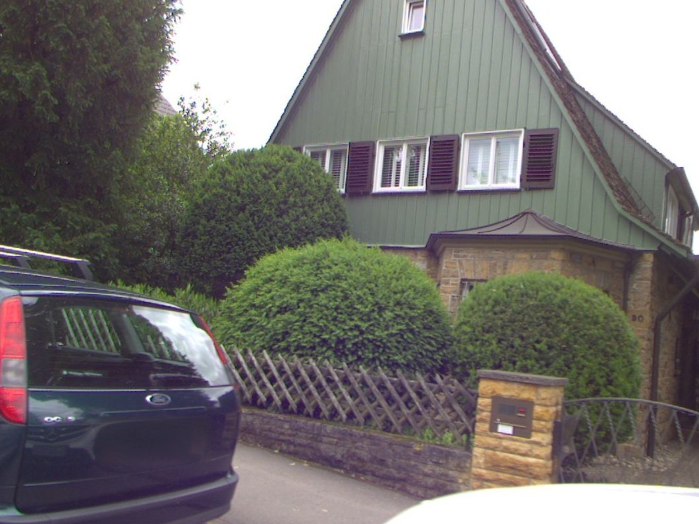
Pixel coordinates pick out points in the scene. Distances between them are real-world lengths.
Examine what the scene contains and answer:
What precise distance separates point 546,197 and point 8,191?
924cm

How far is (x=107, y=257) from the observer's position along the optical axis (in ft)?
39.9

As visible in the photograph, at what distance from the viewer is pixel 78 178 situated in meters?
12.0

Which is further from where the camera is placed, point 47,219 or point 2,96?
point 47,219

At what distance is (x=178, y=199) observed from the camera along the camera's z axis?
13113 mm

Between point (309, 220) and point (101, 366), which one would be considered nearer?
point (101, 366)

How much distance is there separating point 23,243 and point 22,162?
1.63 meters

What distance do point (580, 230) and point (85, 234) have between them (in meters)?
8.57

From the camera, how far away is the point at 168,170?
14702mm

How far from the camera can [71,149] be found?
11861mm

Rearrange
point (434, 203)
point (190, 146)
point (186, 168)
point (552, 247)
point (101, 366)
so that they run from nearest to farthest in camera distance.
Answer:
point (101, 366) < point (552, 247) < point (434, 203) < point (186, 168) < point (190, 146)

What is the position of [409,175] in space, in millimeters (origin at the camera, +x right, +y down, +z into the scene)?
(1224, -1662, 13213)

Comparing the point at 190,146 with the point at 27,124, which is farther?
the point at 190,146

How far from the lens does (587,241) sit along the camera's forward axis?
963cm

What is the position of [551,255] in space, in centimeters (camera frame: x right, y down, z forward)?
(306, -9, 980)

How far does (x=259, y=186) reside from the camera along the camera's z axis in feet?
36.8

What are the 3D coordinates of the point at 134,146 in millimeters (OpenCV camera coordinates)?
(-3980, -2054, 12439)

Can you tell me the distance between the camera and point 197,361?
11.8 feet

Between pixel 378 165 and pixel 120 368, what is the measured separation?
387 inches

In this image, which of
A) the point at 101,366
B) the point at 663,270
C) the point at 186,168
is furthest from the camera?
the point at 186,168

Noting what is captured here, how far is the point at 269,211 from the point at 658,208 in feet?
26.6

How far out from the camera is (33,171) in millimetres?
11135

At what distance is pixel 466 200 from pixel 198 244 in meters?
4.91
